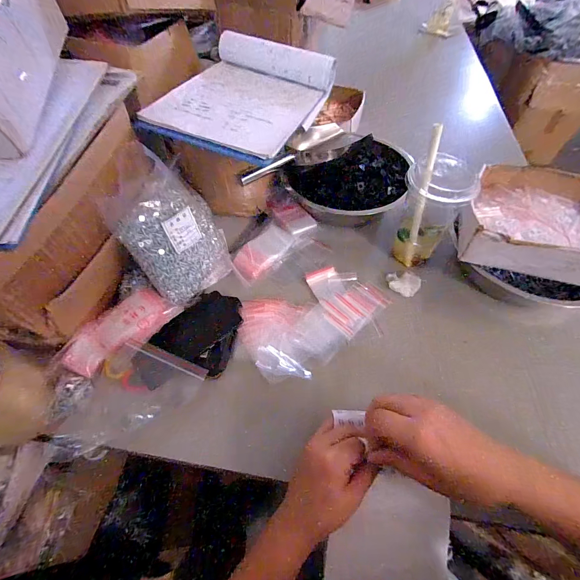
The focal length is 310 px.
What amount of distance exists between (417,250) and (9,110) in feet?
1.76

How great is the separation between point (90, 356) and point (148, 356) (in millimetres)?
76

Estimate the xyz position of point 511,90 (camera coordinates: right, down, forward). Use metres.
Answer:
(0.879, -0.790, 1.208)

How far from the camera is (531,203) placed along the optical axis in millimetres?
453

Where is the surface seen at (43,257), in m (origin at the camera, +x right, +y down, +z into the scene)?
(-0.261, -0.034, 0.322)

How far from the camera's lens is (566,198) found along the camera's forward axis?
45.1 cm

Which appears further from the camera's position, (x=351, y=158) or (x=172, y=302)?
(x=351, y=158)

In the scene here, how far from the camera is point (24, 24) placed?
1.079ft

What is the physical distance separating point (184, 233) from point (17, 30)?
25.8 cm

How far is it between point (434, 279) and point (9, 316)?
0.55m

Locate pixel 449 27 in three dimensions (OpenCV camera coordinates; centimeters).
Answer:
(60.2, -99.0, 115.0)

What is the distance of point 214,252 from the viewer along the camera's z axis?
0.47 m

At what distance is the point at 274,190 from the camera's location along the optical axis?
0.56m

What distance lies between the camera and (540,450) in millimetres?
348

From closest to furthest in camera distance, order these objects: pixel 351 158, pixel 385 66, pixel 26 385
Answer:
pixel 26 385 → pixel 351 158 → pixel 385 66

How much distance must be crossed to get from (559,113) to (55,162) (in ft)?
5.22

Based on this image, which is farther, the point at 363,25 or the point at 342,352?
the point at 363,25

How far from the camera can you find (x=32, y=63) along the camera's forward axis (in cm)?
33.9

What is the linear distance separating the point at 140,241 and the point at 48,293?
4.57 inches

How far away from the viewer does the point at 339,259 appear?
0.54 meters

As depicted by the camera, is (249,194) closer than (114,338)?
No

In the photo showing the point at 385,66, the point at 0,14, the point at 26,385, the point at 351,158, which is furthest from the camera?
the point at 385,66

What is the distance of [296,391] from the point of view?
400 millimetres
